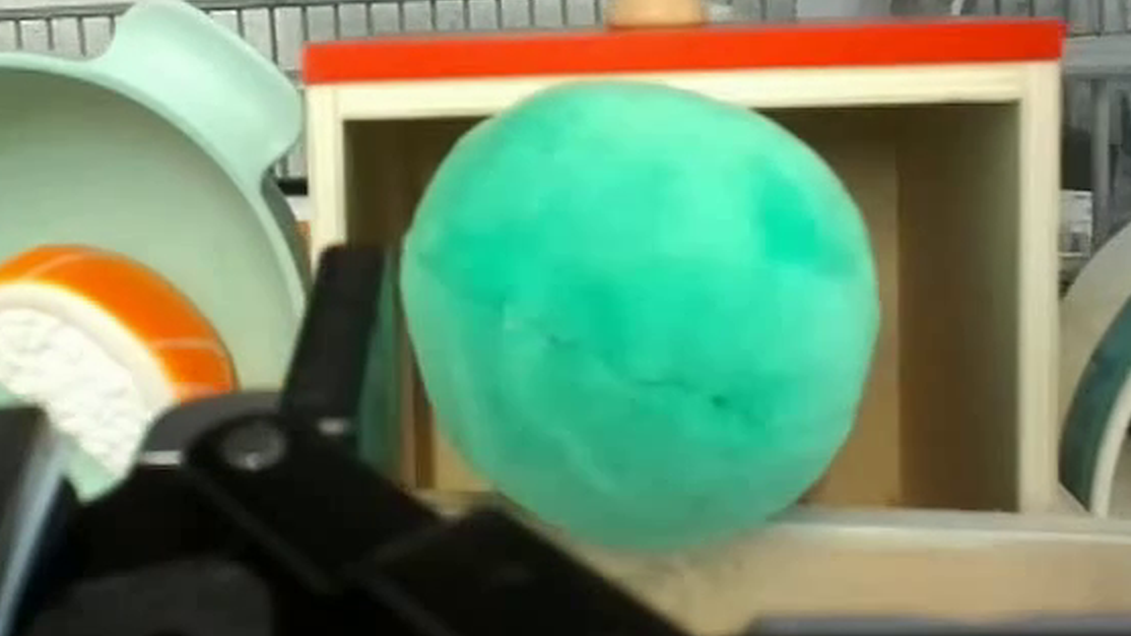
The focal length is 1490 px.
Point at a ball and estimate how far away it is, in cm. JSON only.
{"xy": [642, 293], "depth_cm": 18.2}
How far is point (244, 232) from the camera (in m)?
0.290
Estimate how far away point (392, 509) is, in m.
0.105
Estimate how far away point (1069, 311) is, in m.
0.296
